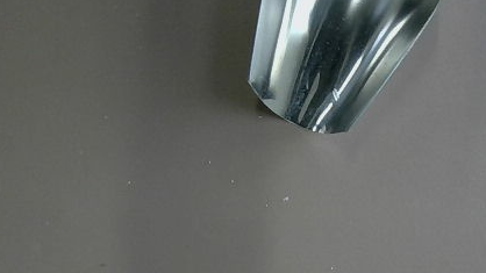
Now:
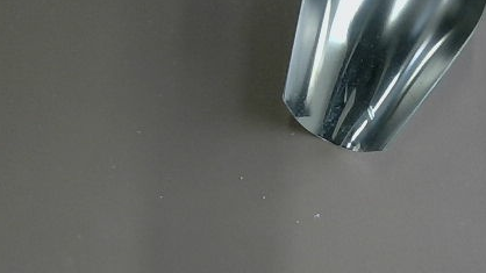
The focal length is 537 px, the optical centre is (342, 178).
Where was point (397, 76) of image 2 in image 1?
[360, 57]
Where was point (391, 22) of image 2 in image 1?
[354, 4]
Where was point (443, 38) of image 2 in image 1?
[405, 19]
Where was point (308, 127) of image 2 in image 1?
[275, 109]
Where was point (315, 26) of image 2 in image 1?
[279, 8]
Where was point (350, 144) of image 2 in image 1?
[316, 126]
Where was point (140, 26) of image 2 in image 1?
[104, 10]
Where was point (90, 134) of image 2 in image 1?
[56, 120]
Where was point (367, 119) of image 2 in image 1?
[333, 101]
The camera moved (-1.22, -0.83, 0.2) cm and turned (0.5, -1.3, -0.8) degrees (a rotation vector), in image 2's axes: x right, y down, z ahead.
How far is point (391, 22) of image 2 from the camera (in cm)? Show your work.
In image 1: (354, 4)
Lens distortion: small
Without the rotation = (354, 4) rotated by (-0.5, 1.3, 0.8) degrees = (369, 9)
Shift in x = 369 - 391 = -22 px
Pixels from centre = 369 - 342 = 27 px
Depth = (focal length × move right - pixels from centre × move ahead) / shift = (537 × (-1.22) - 27 × 0.2) / (-22) = (-655.14 - 5.4) / (-22) = -660.54 / (-22) = 30.0 cm
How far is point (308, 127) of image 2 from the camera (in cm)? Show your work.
In image 1: (275, 109)
Lens distortion: small
Without the rotation = (275, 109) rotated by (-0.5, 1.3, 0.8) degrees = (288, 113)
Shift in x = 288 - 308 = -20 px
Pixels from centre = 288 - 342 = -54 px
Depth = (focal length × move right - pixels from centre × move ahead) / shift = (537 × (-1.22) - (-54) × 0.2) / (-20) = (-655.14 - (-10.8)) / (-20) = -644.34 / (-20) = 32.2 cm
